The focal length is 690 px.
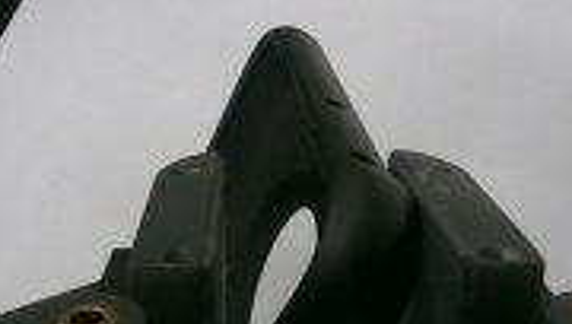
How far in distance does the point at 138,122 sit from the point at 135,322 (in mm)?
273

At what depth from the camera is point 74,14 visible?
42.8 cm

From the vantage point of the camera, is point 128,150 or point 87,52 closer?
point 128,150

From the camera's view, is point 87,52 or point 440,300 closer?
point 440,300

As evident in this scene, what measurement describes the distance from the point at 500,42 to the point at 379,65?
0.149ft

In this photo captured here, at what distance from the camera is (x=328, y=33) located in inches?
11.36

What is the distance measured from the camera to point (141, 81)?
0.352m

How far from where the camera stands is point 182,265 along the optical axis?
7.6 centimetres

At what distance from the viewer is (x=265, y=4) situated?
322 mm

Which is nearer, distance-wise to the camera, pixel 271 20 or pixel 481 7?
pixel 481 7

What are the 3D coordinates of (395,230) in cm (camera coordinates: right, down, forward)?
(1.3, 0.8, 8.1)

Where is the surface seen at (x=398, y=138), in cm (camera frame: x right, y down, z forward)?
(3.9, -0.8, 24.3)

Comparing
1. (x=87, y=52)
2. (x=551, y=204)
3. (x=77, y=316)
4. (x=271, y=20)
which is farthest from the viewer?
(x=87, y=52)

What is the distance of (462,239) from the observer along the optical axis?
0.076 m

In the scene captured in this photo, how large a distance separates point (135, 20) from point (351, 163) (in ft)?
1.045

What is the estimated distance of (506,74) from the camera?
231mm

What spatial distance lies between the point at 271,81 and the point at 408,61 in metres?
0.135

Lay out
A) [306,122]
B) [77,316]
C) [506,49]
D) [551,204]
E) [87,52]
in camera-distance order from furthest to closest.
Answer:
[87,52]
[506,49]
[551,204]
[306,122]
[77,316]

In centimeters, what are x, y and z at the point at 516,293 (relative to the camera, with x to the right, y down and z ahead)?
(2.4, 1.4, 7.2)

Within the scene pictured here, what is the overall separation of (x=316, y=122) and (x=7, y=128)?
0.346m

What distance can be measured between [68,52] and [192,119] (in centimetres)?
13.6

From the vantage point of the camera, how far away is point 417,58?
0.838 feet

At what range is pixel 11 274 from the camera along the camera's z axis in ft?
1.122
